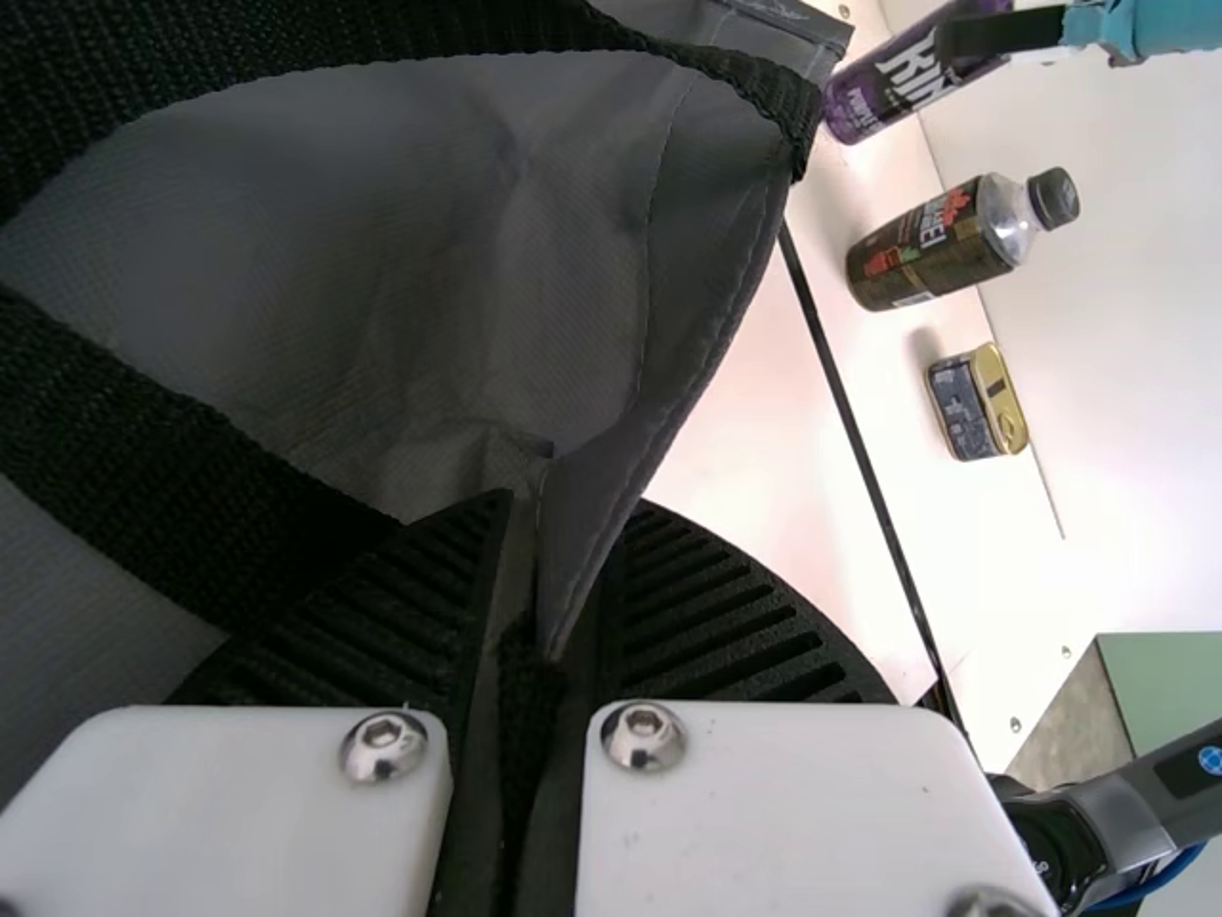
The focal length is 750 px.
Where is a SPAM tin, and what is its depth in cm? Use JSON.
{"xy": [976, 405], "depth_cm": 64.5}
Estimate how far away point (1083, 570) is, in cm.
78.4
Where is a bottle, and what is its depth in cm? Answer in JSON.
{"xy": [938, 245], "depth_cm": 55.6}
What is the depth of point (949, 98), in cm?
74.0
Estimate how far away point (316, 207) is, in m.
0.169
